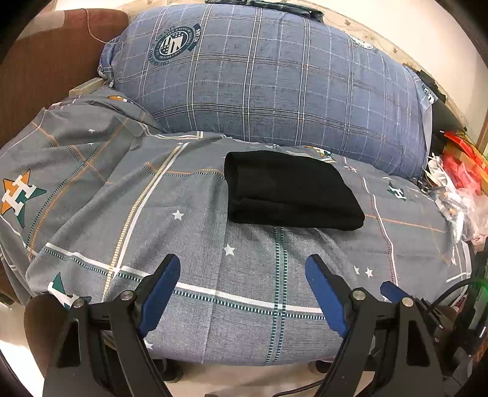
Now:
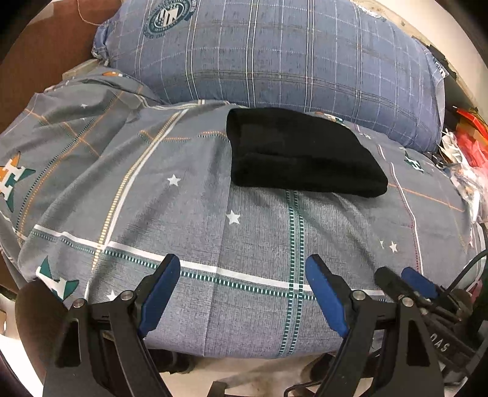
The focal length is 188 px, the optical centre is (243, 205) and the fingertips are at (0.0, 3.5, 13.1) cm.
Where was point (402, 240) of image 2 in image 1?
[378, 266]
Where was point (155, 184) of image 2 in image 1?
[160, 217]
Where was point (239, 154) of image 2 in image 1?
[236, 197]
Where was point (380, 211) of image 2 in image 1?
[356, 242]
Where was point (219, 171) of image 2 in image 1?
[217, 209]
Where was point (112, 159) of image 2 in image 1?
[119, 189]
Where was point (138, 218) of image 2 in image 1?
[148, 247]
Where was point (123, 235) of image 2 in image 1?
[134, 261]
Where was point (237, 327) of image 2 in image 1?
[231, 338]
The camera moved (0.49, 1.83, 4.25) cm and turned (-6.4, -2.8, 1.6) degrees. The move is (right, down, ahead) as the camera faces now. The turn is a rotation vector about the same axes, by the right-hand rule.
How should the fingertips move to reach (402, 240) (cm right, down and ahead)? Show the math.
Match in image 1: (378, 266)
Lens distortion: too large to triangulate
Estimated depth ≈ 19.9 cm
Right of the camera ≈ 23.5 cm
Down from the camera ≈ 5.3 cm
Offset = (right, down, depth) − fingertips = (23.5, 5.3, 19.9) − (0.0, 3.5, 13.1) = (23.5, 1.8, 6.8) cm
Between the fingers? no
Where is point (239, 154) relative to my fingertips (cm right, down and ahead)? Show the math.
Match in image 1: (236, 197)
Lens distortion: too large to triangulate
Estimated depth ≈ 19.4 cm
Right of the camera = (x − centre x) × depth ÷ focal length = (239 − 243) × 19.4 ÷ 188 = -0.4 cm
Down from the camera = (y − centre y) × depth ÷ focal length = (154 − 205) × 19.4 ÷ 188 = -5.3 cm
Offset = (right, down, depth) − fingertips = (-0.4, -5.3, 19.4) − (0.0, 3.5, 13.1) = (-0.4, -8.8, 6.3) cm
Between the fingers? no
